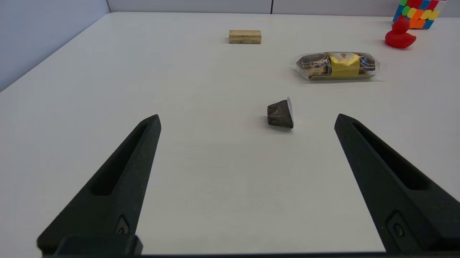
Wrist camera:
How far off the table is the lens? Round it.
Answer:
It's 18 centimeters up.
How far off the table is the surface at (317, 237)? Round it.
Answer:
Its height is 0 centimeters.
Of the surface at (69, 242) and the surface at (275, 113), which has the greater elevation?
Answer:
The surface at (69, 242) is higher.
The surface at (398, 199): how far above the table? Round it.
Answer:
It's 11 centimeters up.
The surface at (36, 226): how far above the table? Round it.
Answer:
It's 0 centimeters up.
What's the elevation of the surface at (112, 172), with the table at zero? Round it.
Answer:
It's 11 centimeters up.
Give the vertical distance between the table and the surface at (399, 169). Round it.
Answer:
Its height is 11 centimeters.
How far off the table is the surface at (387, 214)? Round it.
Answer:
Its height is 10 centimeters.
